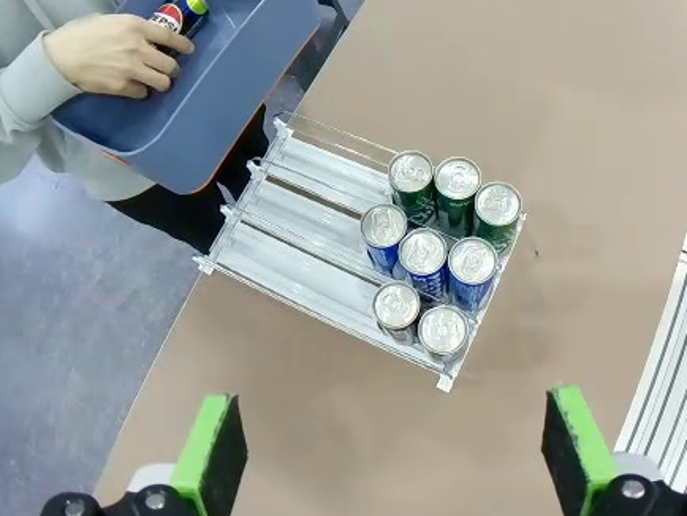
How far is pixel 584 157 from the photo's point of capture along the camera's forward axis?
0.737 meters

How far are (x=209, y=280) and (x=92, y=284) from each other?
1.267m

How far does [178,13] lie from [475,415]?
586mm

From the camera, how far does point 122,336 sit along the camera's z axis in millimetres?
1772

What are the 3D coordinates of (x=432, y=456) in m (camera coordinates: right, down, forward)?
(0.105, 0.244, 0.663)

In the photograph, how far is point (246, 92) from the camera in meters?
0.583

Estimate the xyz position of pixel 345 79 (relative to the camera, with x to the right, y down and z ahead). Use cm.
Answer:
(0.1, -27.2, 84.4)

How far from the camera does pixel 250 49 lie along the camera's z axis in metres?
0.555

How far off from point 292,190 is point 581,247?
1.326 feet

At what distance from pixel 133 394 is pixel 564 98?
1518 mm

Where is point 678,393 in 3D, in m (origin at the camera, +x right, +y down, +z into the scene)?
(0.498, 0.212, 0.739)

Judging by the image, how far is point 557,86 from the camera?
2.549 feet

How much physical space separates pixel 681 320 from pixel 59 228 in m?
1.984

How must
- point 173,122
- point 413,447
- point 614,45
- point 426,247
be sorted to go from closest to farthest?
point 173,122, point 426,247, point 413,447, point 614,45

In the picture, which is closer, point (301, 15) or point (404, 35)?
point (301, 15)

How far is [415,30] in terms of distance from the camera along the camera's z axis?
0.850 metres

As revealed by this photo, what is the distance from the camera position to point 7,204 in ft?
6.709

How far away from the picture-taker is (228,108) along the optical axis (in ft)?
1.883

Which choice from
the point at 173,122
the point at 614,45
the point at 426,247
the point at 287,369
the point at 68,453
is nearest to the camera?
the point at 173,122

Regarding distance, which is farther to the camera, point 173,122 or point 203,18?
point 203,18

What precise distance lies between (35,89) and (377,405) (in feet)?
1.745

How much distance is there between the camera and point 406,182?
621 millimetres
